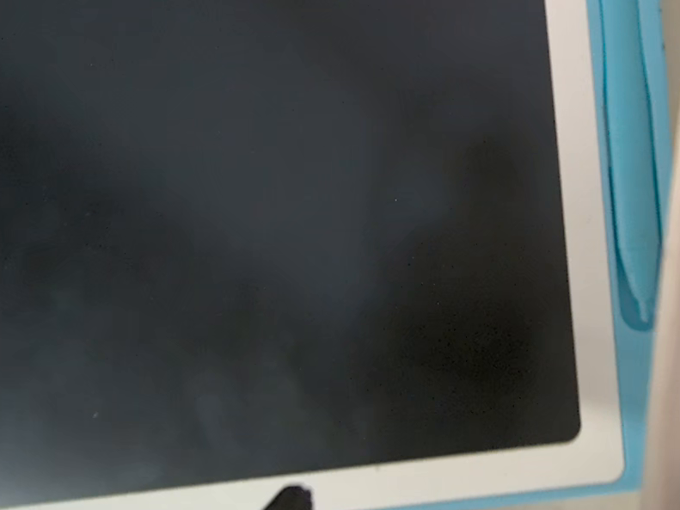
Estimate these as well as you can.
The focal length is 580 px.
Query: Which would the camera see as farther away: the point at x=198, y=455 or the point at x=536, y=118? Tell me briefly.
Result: The point at x=198, y=455 is farther.
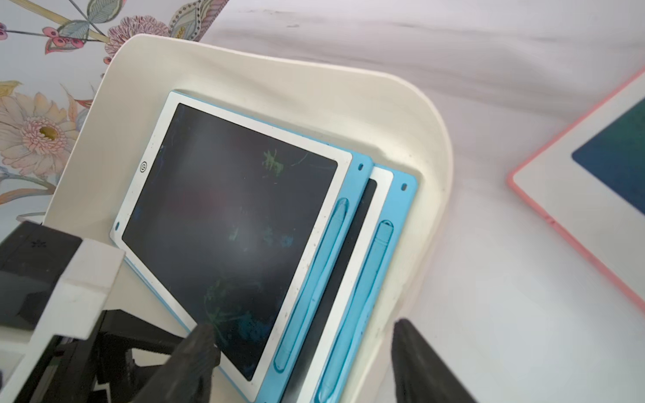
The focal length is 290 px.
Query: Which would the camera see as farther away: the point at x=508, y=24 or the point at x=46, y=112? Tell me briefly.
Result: The point at x=46, y=112 is farther.
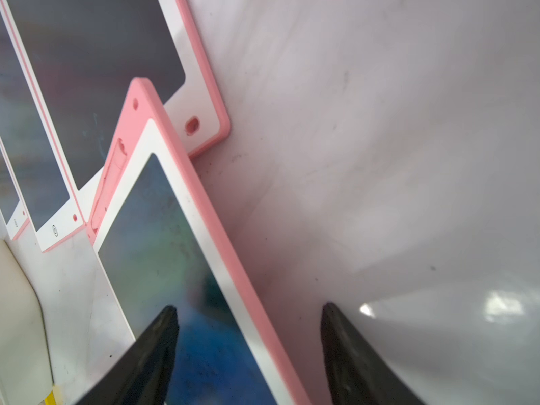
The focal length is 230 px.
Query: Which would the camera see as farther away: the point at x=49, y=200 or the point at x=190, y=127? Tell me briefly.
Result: The point at x=49, y=200 is farther.
